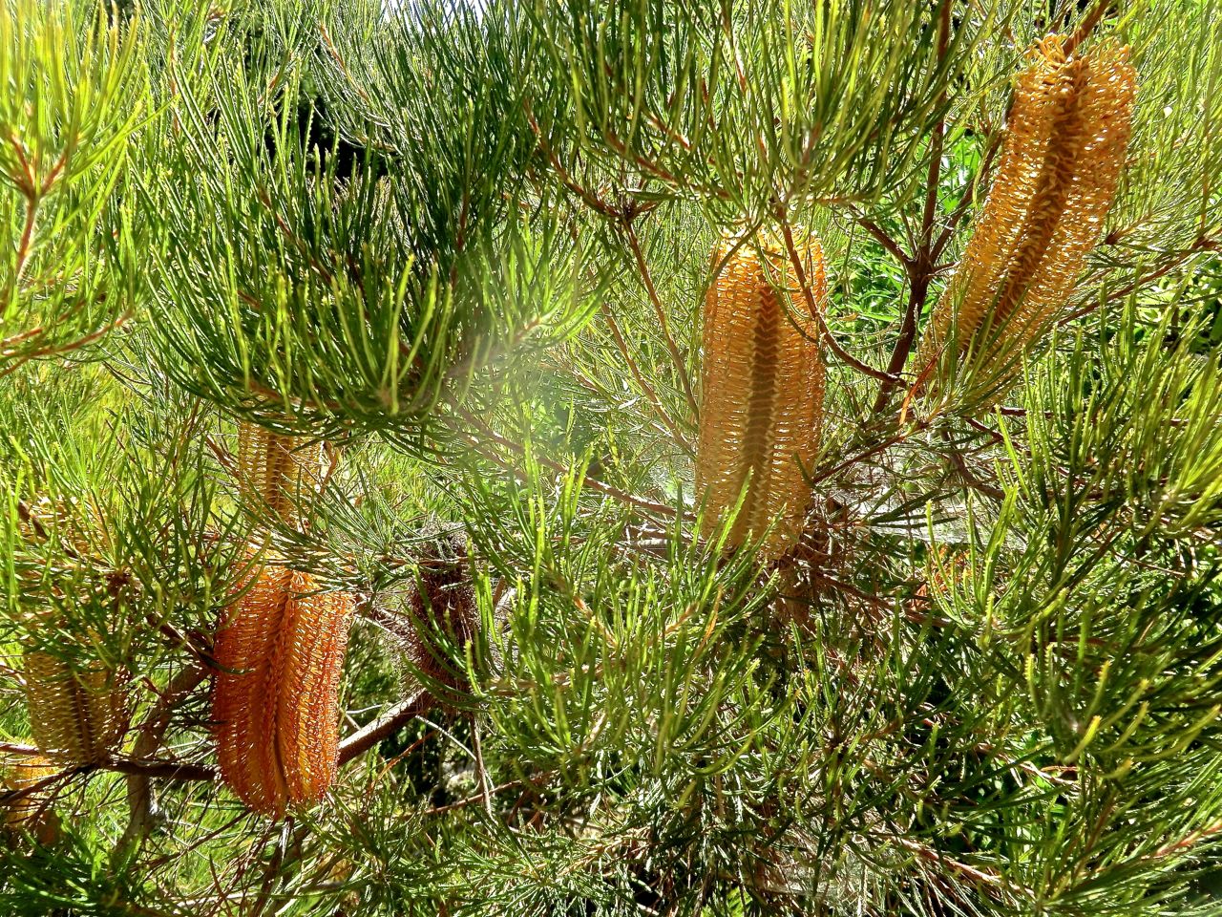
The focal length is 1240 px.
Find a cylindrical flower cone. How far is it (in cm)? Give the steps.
Pixel: (1034, 215)
Endpoints: (964, 384), (1107, 47)
Apparent span = √((1107 − 964)² + (384 − 47)²) = 366 px
Actual span ≈ 15.5 cm
Depth = focal length × actual span / apparent span = 1240 × 15.5 / 366 = 52.5 cm
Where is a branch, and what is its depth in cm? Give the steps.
Pixel: (660, 315)
Endpoints: (626, 221), (699, 415)
Apparent span = √((699 − 626)² + (415 − 221)²) = 207 px
Actual span ≈ 10.1 cm
Depth = focal length × actual span / apparent span = 1240 × 10.1 / 207 = 60.5 cm
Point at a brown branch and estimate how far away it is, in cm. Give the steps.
Pixel: (562, 470)
Endpoints: (454, 409), (672, 516)
Apparent span = √((672 − 454)² + (516 − 409)²) = 243 px
Actual span ≈ 12.8 cm
Depth = focal length × actual span / apparent span = 1240 × 12.8 / 243 = 65.3 cm
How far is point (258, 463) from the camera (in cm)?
68.5
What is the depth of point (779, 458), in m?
0.567
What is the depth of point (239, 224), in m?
0.537
